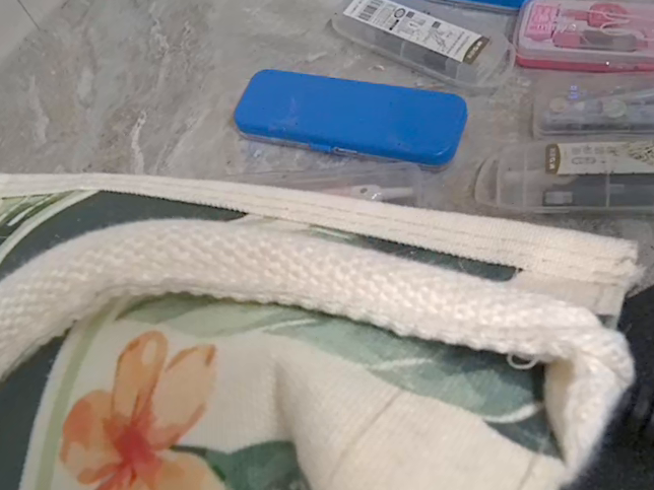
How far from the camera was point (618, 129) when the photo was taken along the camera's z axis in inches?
16.45

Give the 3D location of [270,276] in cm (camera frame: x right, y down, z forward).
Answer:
(-0.9, 0.5, 11.2)

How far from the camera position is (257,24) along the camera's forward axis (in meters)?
0.55

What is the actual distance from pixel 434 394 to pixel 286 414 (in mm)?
23

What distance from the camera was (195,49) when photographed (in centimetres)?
54.8

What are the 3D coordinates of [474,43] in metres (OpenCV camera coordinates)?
(0.100, -0.125, 0.465)

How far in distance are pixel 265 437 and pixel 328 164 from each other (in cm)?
36.3

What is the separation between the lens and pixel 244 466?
102 mm

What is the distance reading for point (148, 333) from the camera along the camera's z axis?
122 mm

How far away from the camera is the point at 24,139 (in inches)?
21.13

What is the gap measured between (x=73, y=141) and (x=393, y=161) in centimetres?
24.5

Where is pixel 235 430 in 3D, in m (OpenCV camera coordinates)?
(-0.014, 0.027, 0.105)

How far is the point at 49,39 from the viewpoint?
0.60 m

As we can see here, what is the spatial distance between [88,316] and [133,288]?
0.01 metres

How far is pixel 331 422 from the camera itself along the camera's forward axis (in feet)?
0.30

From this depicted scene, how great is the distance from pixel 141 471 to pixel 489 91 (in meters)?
0.39

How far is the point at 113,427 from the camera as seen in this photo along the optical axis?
0.12m
